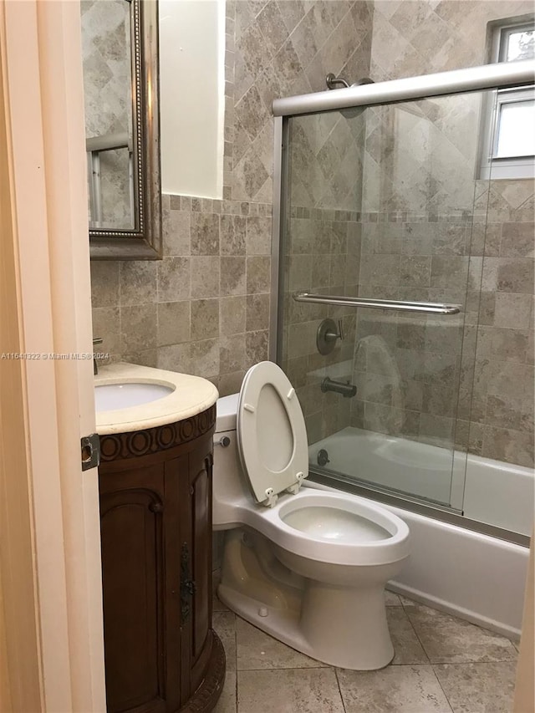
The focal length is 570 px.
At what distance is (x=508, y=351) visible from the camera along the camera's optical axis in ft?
8.21

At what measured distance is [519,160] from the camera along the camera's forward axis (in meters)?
2.35

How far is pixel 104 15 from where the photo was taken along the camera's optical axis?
5.06 ft

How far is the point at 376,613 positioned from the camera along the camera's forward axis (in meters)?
1.79

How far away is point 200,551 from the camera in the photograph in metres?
1.45

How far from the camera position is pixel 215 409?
1435 millimetres

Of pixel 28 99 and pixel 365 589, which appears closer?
pixel 28 99

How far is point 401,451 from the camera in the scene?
93.6 inches

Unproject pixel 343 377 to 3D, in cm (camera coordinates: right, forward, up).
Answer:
(34, 252, -9)

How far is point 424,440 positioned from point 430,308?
1.78ft

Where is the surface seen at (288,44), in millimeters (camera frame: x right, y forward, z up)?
(83, 2242, 1221)

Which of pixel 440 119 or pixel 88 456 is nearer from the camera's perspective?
pixel 88 456

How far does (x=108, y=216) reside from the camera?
63.9 inches

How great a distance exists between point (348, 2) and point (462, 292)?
1.45 meters

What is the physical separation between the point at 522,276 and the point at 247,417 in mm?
1403

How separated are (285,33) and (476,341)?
1.46 m

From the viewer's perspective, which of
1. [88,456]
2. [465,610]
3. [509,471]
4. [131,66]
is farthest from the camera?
[509,471]

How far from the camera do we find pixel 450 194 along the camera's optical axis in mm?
2168

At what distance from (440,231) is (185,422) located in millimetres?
1413

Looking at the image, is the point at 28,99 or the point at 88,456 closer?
the point at 28,99

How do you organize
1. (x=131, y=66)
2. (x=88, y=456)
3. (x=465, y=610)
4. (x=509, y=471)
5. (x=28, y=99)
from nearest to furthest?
(x=28, y=99), (x=88, y=456), (x=131, y=66), (x=465, y=610), (x=509, y=471)

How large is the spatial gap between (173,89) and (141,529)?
4.41 ft

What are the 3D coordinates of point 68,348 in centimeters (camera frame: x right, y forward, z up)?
(-29, 83, 1)
